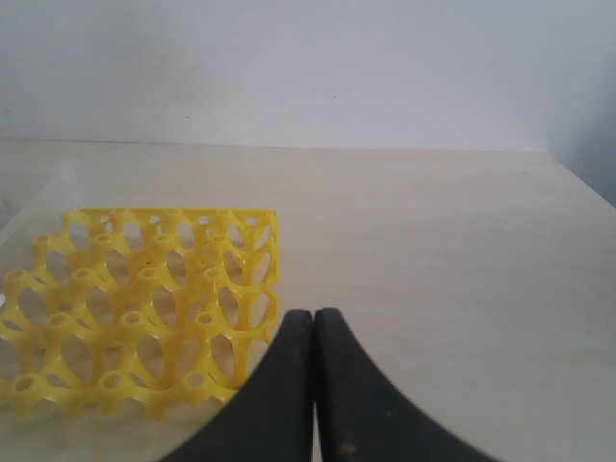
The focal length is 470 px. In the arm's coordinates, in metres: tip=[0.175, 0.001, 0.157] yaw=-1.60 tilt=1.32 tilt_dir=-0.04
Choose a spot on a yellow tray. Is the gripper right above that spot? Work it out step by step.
Yellow tray: pixel (145, 308)
Spot straight below the gripper: below the image
Error right in the image ≈ -0.106 m
Error up in the image ≈ 0.167 m
Image right, in the arm's axes = (cos(yaw), sin(yaw)) = (cos(-1.60), sin(-1.60)) = (-0.029, -1.000)
Image up, in the arm's axes = (-sin(yaw), cos(yaw)) = (1.000, -0.029)
Move = error right × image right + error up × image up = -0.106 × (-0.029, -1.000) + 0.167 × (1.000, -0.029) = (0.170, 0.101) m
Goal = tip + move = (0.175, 0.001) + (0.170, 0.101) = (0.345, 0.102) m
Length of the move = √(0.170² + 0.101²) = 0.198 m
Lined up (within 0.02 m)? 0.198 ≥ 0.02, so no
